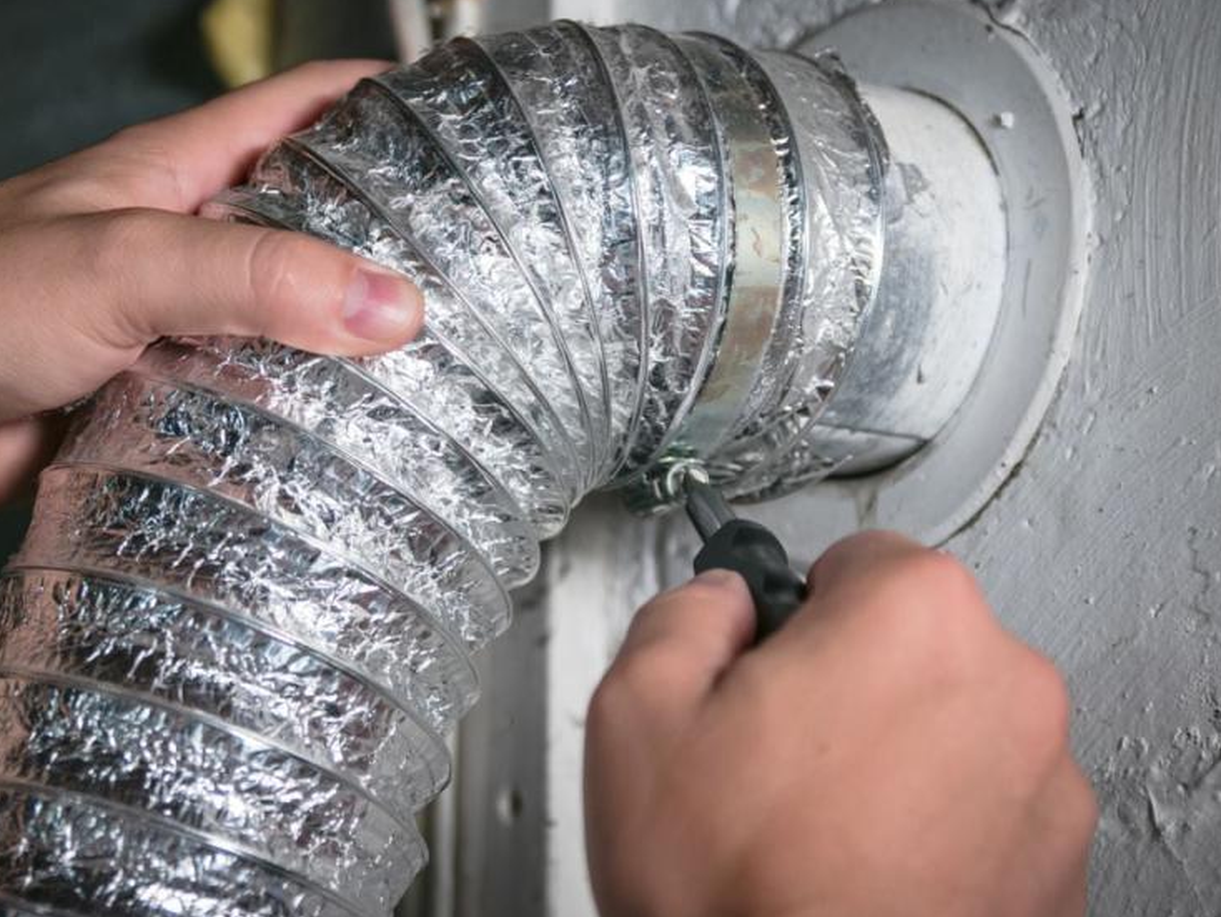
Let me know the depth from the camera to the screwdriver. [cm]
The camera depth at the screwdriver is 44.8 cm.
